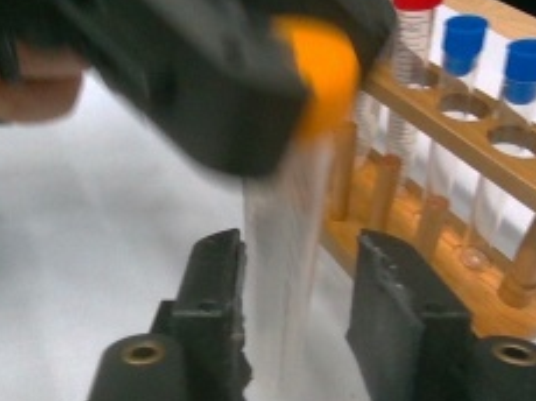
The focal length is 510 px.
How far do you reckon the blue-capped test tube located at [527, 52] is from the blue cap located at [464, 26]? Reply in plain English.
About 2.7 cm, straight-line.
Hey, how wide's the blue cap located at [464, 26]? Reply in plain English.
About 1.4 cm.
